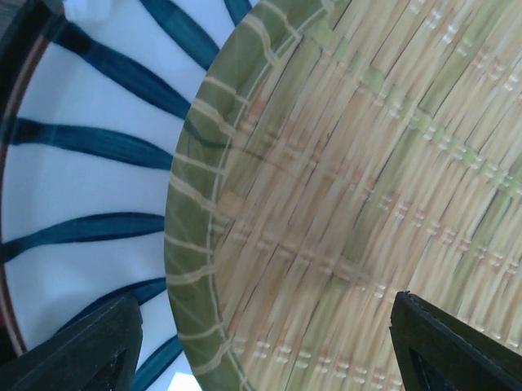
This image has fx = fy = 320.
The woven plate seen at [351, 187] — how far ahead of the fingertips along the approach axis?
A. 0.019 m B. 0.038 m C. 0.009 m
A
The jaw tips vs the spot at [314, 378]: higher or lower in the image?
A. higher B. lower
A
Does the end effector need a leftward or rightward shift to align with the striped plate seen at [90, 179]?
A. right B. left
B
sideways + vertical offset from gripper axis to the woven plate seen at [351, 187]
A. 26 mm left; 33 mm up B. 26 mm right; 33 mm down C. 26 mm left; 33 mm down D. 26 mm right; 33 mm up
D
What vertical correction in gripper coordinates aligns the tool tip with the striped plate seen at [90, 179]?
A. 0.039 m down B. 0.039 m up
B
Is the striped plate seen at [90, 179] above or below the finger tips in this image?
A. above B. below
A
